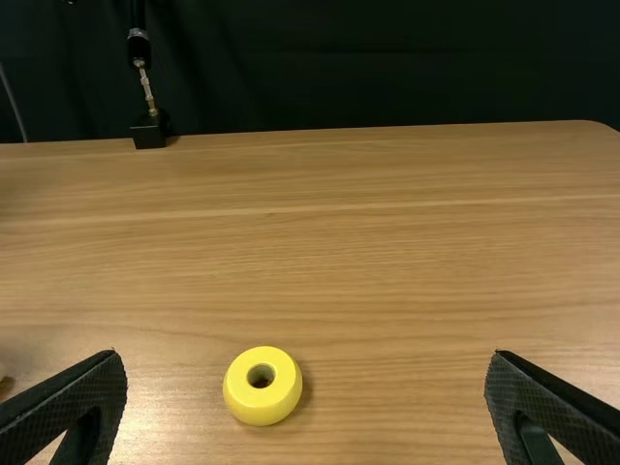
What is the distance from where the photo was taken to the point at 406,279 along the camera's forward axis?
0.323 metres

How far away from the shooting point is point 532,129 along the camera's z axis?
57.3 centimetres

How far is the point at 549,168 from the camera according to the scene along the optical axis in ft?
1.552

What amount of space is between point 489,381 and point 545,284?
26.9 centimetres

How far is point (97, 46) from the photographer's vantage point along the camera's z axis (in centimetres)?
63.6

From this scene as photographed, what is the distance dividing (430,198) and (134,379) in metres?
0.341

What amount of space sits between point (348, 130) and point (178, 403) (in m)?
0.476

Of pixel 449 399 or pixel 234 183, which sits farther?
pixel 234 183

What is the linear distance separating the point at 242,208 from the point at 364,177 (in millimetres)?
158

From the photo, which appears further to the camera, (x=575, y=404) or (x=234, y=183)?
(x=234, y=183)

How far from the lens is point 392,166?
49.3cm

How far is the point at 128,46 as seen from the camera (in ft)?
1.762

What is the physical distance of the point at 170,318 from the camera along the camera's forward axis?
0.298 m

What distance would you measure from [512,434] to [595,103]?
78.9 centimetres

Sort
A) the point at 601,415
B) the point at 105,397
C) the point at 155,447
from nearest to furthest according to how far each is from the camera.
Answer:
the point at 601,415 < the point at 105,397 < the point at 155,447

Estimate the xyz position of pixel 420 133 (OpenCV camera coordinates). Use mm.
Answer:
(180, -155, 576)

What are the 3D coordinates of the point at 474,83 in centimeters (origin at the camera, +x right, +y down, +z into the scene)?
(29.7, -26.3, 65.1)

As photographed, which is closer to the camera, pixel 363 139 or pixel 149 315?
pixel 149 315

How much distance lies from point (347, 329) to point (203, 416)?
0.115 metres

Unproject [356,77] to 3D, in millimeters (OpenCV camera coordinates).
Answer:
(94, -277, 659)

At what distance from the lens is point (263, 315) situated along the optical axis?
0.297 m

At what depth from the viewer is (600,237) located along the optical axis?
358 mm

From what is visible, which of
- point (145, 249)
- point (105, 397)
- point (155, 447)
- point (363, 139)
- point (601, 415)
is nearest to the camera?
point (601, 415)
